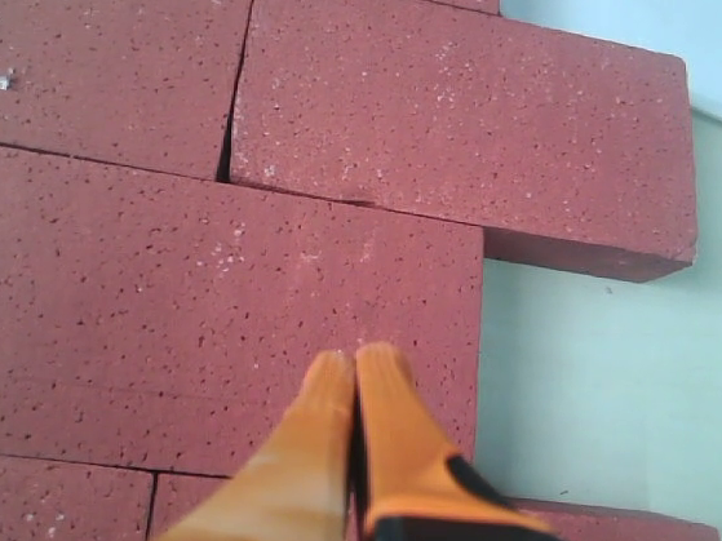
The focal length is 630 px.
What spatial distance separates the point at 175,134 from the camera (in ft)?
0.93

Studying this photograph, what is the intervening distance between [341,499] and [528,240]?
25.9cm

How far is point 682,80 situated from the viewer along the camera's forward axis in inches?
13.42

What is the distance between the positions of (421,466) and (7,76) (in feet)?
0.90

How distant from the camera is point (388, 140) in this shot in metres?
0.30

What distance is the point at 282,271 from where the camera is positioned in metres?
0.28

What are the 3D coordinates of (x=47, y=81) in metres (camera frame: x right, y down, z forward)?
(-0.138, -0.083, 0.278)

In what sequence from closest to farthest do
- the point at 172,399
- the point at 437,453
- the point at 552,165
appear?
the point at 437,453 → the point at 172,399 → the point at 552,165

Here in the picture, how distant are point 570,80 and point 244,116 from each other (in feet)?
0.56

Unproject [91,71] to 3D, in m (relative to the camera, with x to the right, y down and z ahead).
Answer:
(-0.121, -0.089, 0.283)

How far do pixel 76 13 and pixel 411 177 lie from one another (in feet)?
0.56

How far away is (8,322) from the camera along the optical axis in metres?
0.25

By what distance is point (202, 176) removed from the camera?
0.920 ft

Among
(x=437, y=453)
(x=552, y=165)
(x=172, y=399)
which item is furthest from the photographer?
(x=552, y=165)

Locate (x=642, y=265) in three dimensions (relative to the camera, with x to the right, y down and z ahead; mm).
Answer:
(145, -3, 331)

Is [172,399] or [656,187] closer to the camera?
[172,399]

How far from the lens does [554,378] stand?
0.34 metres

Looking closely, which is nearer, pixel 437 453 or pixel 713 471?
pixel 437 453

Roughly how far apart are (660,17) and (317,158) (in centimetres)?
27.0

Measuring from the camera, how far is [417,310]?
28.5 centimetres

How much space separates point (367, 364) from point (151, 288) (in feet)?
0.59

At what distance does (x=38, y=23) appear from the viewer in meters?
0.28
